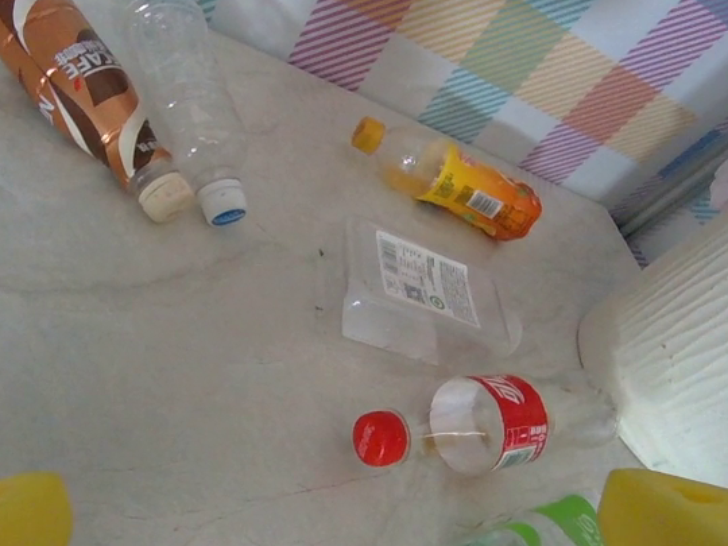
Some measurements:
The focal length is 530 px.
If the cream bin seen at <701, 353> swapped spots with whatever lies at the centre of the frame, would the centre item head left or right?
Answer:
Right
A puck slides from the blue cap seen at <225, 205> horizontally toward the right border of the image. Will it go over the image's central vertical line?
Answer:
Yes
